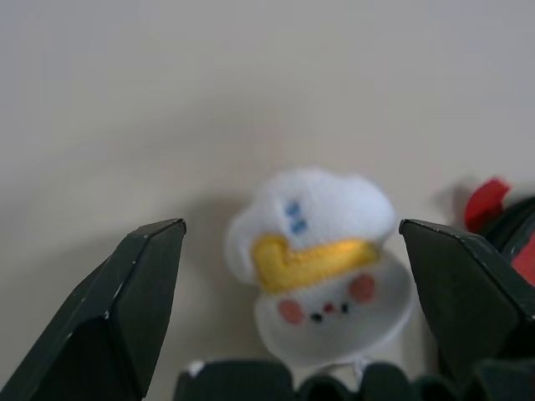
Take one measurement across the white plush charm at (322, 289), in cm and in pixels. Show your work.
Actual size ≈ 6.4 cm
Edges: (295, 171), (340, 363)
Apparent size = √((340 − 295)² + (363 − 171)²) = 197 px
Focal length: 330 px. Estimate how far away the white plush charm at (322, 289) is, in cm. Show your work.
Distance from the camera = focal length × actual size / apparent size = 330 × 6.4 / 197 = 10.7 cm
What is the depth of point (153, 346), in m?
0.07
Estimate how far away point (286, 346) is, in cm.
10.5
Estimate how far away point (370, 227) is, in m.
0.10
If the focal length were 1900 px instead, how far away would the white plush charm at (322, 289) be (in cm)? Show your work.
Distance from the camera = focal length × actual size / apparent size = 1900 × 6.4 / 197 = 61.7 cm
